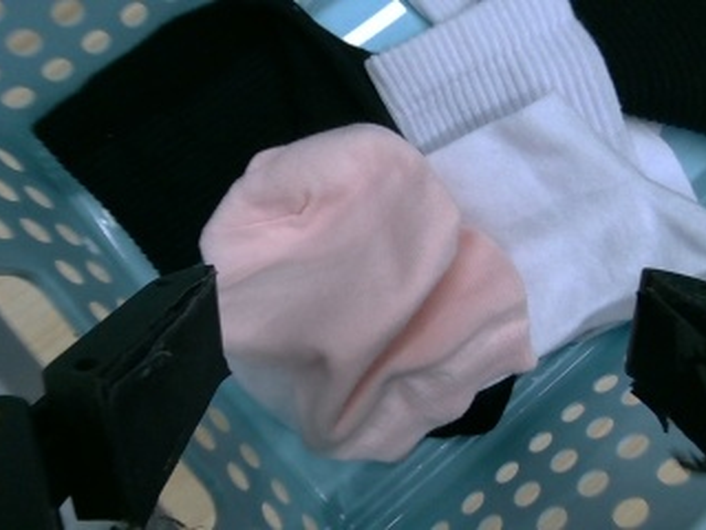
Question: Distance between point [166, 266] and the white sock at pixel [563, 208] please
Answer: 0.136 meters

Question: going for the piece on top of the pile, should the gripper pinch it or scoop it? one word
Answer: Pinch

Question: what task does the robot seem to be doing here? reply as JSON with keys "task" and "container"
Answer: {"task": "picking up laundry", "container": "basket"}

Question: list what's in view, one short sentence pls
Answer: A pink sock-like item, white socks and black fabric items in a teal basket with holes, plus two black gripper fingers.

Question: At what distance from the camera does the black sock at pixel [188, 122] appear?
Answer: 0.171 meters

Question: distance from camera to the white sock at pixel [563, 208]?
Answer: 0.153 meters

